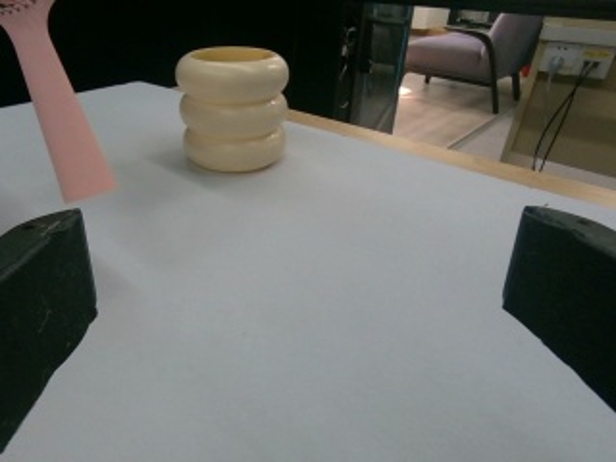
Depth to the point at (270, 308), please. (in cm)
24.1cm
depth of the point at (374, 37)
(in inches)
64.0in
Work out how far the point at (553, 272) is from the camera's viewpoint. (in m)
0.084m
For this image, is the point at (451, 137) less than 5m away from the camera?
yes
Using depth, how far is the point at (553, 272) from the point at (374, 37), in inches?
67.9in
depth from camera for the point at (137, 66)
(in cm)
99.7cm
